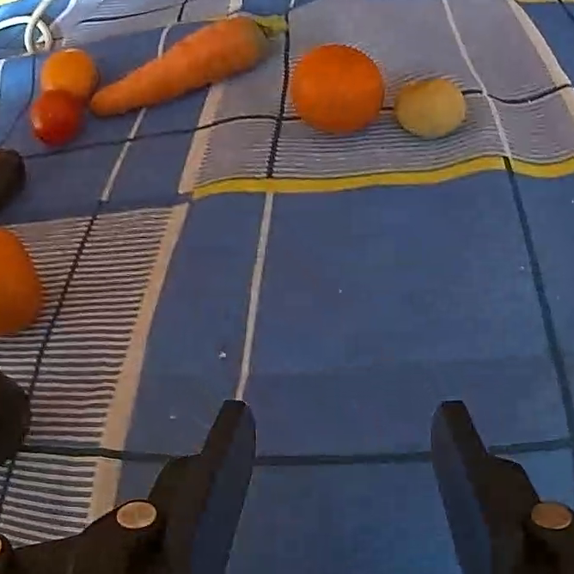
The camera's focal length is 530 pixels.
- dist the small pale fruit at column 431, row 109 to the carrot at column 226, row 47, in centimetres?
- 11 cm
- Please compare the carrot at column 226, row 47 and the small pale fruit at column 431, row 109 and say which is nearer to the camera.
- the small pale fruit
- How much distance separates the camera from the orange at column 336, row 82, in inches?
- 8 in
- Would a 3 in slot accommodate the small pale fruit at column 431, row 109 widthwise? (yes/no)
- yes
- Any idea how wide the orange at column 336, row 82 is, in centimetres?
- 4 cm
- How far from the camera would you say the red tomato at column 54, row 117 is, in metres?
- 0.23 m
